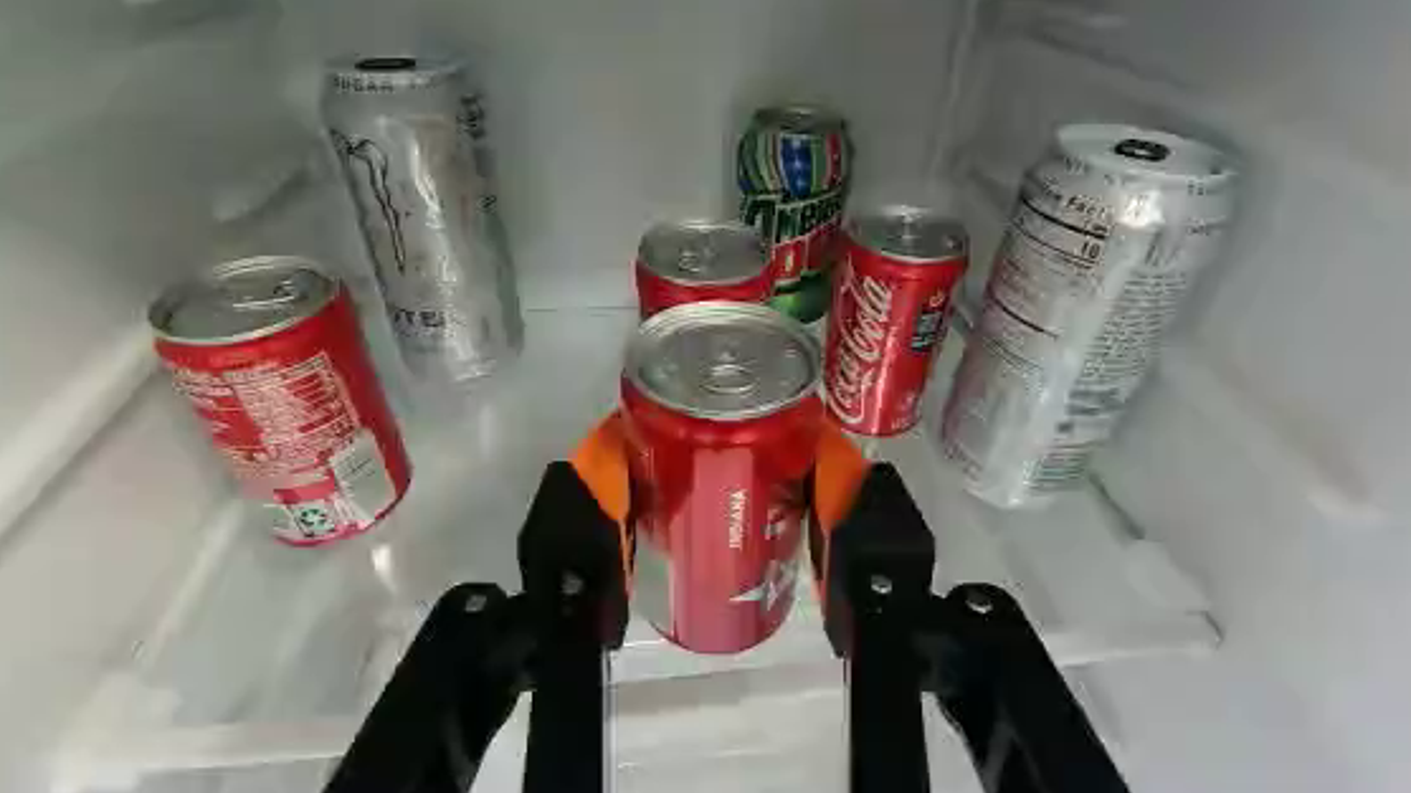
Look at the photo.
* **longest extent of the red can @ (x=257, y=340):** 4.3 inches
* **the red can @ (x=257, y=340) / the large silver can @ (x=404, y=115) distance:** 4.2 inches
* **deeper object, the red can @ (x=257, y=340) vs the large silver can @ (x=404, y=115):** the large silver can
